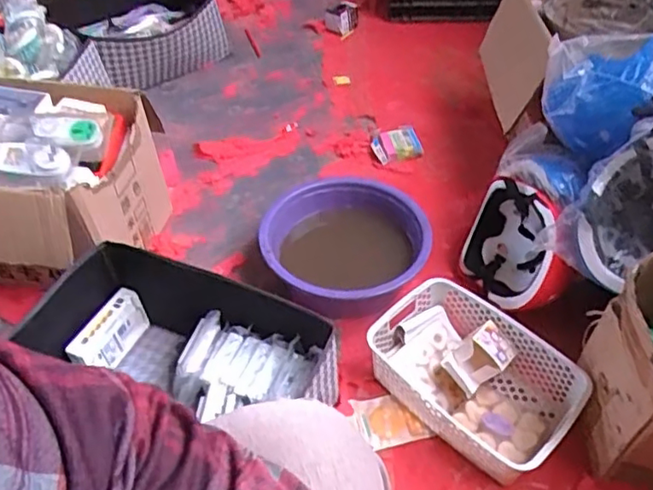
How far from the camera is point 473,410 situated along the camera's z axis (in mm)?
870

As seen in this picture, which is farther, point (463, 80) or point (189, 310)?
point (463, 80)

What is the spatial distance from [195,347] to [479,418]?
0.447m

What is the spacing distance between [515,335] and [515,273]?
0.185 metres

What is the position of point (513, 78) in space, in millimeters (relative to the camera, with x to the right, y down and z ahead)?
(401, -358, 1260)

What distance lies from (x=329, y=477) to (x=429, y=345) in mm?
598

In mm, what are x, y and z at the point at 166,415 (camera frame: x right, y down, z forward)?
(-85, 90, 318)

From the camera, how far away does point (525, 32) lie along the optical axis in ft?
3.964

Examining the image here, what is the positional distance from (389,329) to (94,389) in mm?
688

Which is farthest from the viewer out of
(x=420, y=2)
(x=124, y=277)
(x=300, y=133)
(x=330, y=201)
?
(x=420, y=2)

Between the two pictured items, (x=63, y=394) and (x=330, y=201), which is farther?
(x=330, y=201)

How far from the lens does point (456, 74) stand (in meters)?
1.499

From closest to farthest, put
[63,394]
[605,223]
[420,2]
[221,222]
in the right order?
[63,394]
[605,223]
[221,222]
[420,2]

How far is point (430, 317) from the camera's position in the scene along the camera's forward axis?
3.133 feet

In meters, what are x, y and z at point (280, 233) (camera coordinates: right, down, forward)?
(-0.087, -0.022, 1.136)

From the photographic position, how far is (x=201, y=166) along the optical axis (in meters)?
1.385

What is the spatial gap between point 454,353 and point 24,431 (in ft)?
2.498

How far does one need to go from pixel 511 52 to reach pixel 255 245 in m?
0.675

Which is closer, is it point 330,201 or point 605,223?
point 605,223

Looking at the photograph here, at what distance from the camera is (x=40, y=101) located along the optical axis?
3.603 feet

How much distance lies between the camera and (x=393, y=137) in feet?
4.416

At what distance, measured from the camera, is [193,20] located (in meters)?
1.547

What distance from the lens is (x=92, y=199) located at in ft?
3.134
